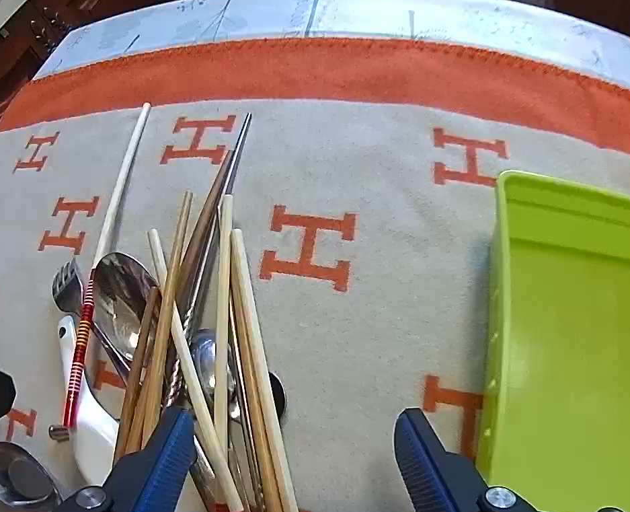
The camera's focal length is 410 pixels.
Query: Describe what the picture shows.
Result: A pile of chopsticks, spoons and a fork lies on a pale cloth patterned with orange letter H shapes, with a green container to the right and two dark gripper fingers at the bottom.
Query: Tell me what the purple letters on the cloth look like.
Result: The letters are orange, not purple; they are H shapes.
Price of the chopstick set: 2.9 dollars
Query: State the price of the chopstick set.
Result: 2.9 dollars
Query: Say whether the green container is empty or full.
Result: It looks empty in the visible part.
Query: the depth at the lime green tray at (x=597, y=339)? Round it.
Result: about 17 centimetres
